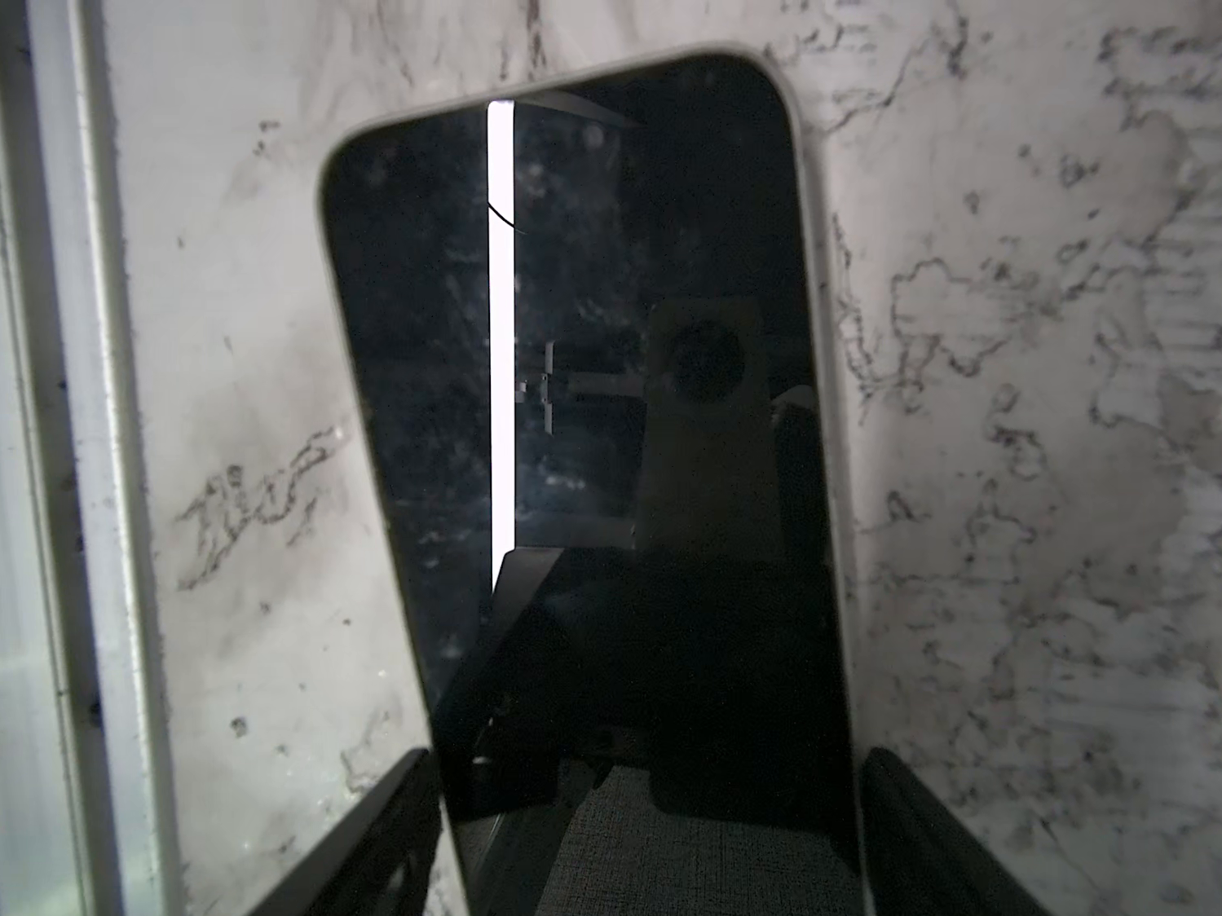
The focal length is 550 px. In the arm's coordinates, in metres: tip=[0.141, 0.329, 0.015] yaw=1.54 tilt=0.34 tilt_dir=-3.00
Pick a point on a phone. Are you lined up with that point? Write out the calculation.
Phone: at (611, 425)
Where the gripper would land: (647, 771)
Offset right in the picture ≈ -0.006 m
Offset up in the picture ≈ 0.057 m
Picture right, in the arm's axes = (cos(yaw), sin(yaw)) = (cos(1.54), sin(1.54)) = (0.031, 1.000)
Picture up, in the arm's axes = (-sin(yaw), cos(yaw)) = (-1.000, 0.031)
Move = offset right × picture right + offset up × picture up = -0.006 × (0.031, 1.000) + 0.057 × (-1.000, 0.031) = (-0.057, -0.004) m
Target = tip + move = (0.141, 0.329) + (-0.057, -0.004) = (0.084, 0.325) m
Length of the move = √((-0.057)² + (-0.004)²) = 0.057 m
Lined up (within 0.02 m)? 0.057 ≥ 0.02, so no
